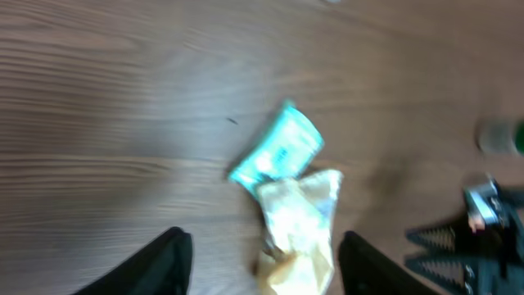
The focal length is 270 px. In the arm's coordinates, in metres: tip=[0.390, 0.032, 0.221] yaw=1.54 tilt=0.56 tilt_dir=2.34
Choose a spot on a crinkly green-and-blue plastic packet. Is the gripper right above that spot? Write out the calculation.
Crinkly green-and-blue plastic packet: at (290, 144)
Where the gripper would land: (182, 164)
Error right in the image ≈ 0.127 m
Error up in the image ≈ 0.023 m
Image right, in the arm's axes = (cos(yaw), sin(yaw)) = (cos(1.54), sin(1.54)) = (0.031, 1.000)
Image up, in the arm's axes = (-sin(yaw), cos(yaw)) = (-1.000, 0.031)
Move = error right × image right + error up × image up = 0.127 × (0.031, 1.000) + 0.023 × (-1.000, 0.031) = (-0.019, 0.128) m
Target = tip + move = (0.390, 0.032) + (-0.019, 0.128) = (0.371, 0.160) m
Length of the move = √((-0.019)² + 0.128²) = 0.129 m
Lined up (within 0.02 m)? 0.129 ≥ 0.02, so no
